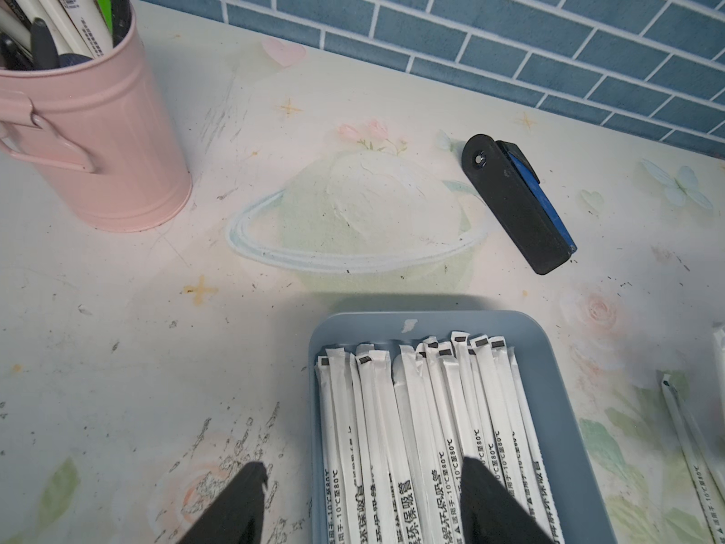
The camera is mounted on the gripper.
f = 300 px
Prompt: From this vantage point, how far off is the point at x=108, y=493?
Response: The point at x=108, y=493 sits about 6.7 inches away.

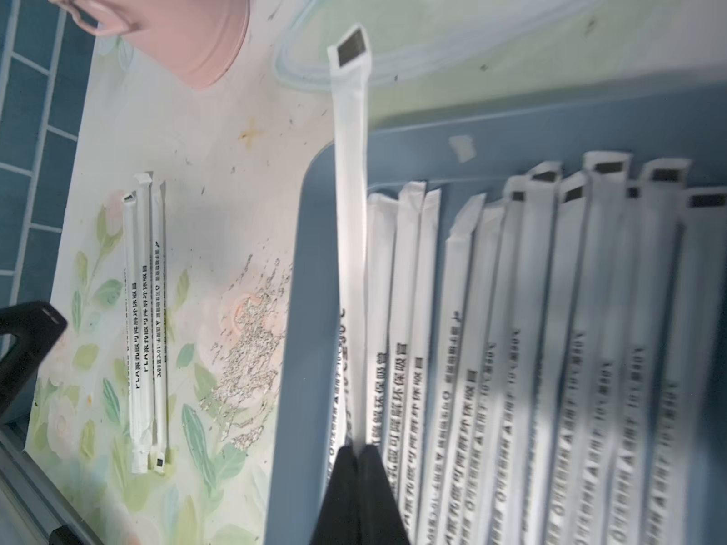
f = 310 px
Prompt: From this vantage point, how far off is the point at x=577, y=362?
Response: The point at x=577, y=362 sits about 5.3 inches away.

